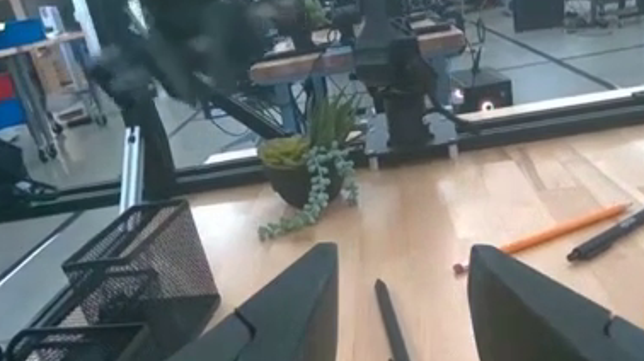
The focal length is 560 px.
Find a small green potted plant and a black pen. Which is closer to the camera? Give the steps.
Small green potted plant: pixel (304, 159), depth ~ 62.8 cm
Black pen: pixel (603, 239), depth ~ 46.1 cm
Compare the depths: 46.1 < 62.8
Closer to the camera: black pen
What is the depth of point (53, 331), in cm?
39.1
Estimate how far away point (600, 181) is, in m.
0.585
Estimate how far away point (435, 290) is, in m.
0.447
